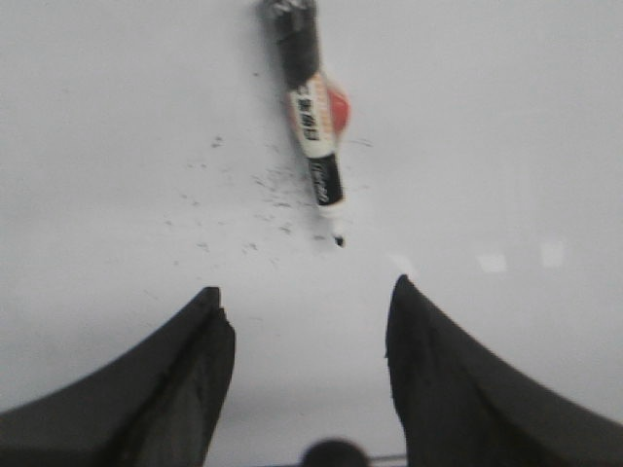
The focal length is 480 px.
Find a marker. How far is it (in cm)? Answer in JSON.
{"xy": [310, 99], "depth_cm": 21.3}
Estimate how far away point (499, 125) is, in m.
0.25
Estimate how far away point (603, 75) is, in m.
0.24
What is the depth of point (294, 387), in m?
0.34
